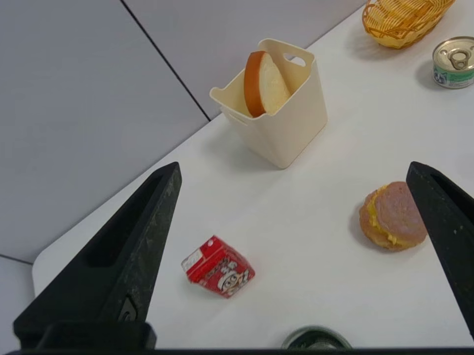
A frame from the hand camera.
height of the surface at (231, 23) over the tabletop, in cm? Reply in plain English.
It's 12.9 cm up.

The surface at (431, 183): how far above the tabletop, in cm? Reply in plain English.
Its height is 27.6 cm.

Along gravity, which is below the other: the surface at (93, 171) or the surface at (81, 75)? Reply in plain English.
The surface at (93, 171) is lower.

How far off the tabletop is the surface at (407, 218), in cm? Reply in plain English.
Its height is 5.2 cm.

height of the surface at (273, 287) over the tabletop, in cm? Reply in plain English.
It's 0.0 cm up.

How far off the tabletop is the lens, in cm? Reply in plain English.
The camera is at 38.1 cm.

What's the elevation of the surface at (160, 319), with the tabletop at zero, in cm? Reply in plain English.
Its height is 0.0 cm.

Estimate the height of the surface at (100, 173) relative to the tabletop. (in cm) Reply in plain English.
It's 5.5 cm up.

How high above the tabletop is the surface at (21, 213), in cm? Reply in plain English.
It's 8.7 cm up.

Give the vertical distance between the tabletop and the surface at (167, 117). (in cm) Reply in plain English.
Its height is 6.4 cm.

